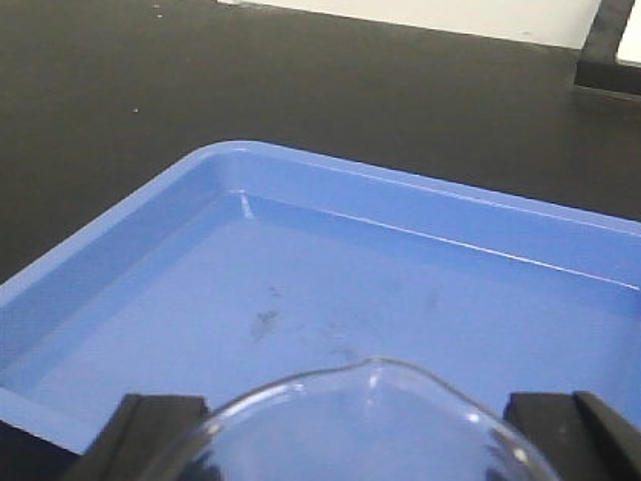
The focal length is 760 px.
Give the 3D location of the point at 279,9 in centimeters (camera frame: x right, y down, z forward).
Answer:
(-4.6, -26.0, 86.3)

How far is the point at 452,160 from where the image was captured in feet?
1.792

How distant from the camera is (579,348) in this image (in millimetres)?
377

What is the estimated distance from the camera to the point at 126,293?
0.435m

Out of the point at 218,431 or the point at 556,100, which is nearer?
the point at 218,431

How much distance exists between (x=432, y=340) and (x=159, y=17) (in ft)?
1.990

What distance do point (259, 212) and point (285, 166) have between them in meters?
0.035

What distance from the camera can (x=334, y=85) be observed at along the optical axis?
0.674 metres

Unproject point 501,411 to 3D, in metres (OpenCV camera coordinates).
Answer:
(0.082, 0.078, 0.340)

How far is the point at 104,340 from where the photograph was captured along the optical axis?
40.2cm

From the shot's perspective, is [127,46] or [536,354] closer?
[536,354]

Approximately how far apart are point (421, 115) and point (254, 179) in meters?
0.171

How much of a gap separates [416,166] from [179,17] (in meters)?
0.431

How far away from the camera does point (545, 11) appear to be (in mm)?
720

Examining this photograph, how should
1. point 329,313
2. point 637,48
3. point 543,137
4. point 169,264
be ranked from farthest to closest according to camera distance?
point 637,48, point 543,137, point 169,264, point 329,313

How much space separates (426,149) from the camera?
0.563 m

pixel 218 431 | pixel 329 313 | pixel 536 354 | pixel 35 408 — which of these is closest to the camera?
pixel 218 431

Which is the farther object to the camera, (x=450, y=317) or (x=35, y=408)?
(x=450, y=317)

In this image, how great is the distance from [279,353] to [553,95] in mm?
373

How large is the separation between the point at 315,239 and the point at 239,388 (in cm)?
12.9

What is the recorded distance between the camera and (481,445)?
0.101 metres

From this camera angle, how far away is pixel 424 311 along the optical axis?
40.6 cm

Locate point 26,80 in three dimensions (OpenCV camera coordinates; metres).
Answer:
(-0.271, -0.148, 0.724)
